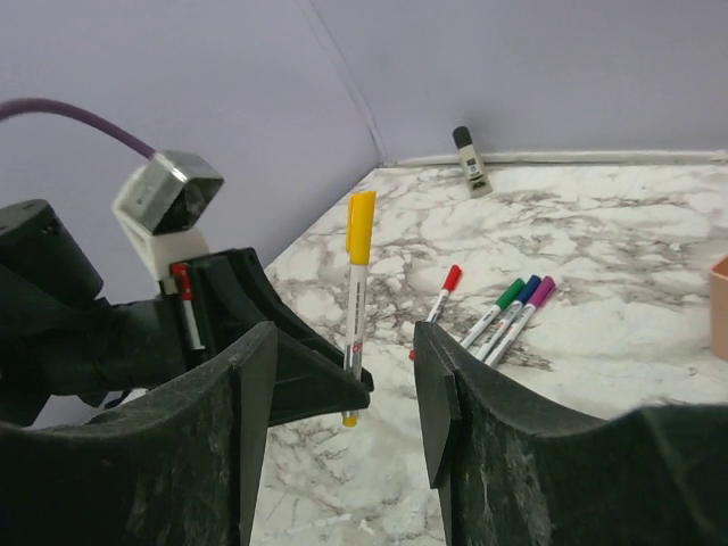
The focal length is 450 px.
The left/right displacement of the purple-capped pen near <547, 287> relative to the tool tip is 19.8 cm to the right.
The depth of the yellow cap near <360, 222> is 24.8 cm.
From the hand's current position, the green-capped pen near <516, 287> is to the right.
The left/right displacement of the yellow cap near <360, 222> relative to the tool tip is 0.5 cm to the right.
